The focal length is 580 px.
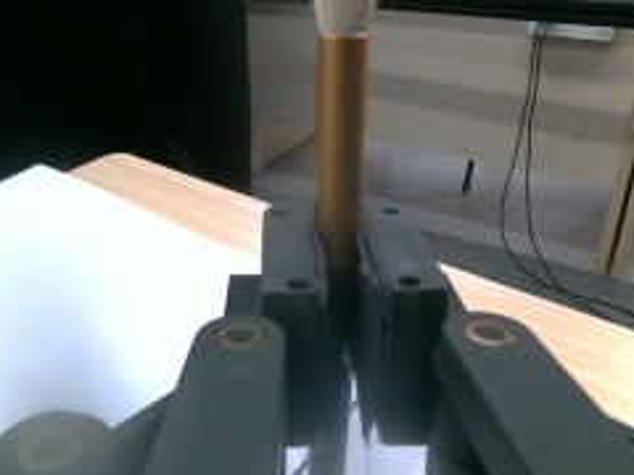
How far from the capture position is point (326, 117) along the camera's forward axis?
0.090 m

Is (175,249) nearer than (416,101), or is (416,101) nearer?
(175,249)

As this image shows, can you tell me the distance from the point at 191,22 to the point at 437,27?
611 millimetres

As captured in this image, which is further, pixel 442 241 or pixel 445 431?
pixel 442 241

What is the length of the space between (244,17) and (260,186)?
768 mm

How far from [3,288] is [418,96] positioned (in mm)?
1298

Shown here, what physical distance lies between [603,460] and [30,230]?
0.549 m

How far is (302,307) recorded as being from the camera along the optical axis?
7.9 centimetres

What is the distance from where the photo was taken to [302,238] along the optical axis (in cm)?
9.4

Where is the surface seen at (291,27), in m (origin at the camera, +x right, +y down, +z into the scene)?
(-0.075, -0.625, 1.677)

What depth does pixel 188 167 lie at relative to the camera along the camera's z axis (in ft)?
5.478

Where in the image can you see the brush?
(339, 80)

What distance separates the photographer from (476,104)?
4.822 feet

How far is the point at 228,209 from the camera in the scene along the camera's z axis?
1.888 feet

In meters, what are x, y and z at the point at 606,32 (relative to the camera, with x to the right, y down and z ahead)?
(0.604, -0.430, 1.216)

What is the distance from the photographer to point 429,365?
0.080 meters

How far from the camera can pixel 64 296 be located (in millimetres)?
432

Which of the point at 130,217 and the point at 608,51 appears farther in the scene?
the point at 608,51
